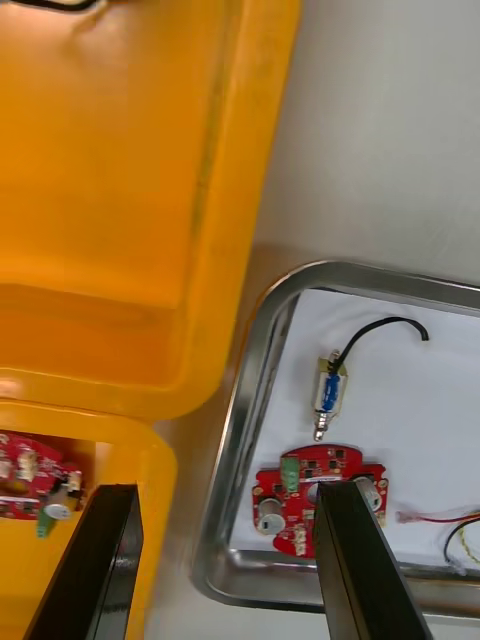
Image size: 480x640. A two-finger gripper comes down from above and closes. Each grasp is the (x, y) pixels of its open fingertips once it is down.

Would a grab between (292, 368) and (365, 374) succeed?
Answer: Yes

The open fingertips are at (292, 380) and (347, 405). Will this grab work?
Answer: Yes

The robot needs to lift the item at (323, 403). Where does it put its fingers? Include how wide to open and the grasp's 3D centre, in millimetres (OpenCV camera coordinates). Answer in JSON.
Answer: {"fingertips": [[293, 375], [357, 390]], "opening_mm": 41, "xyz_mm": [56, 43, 231]}

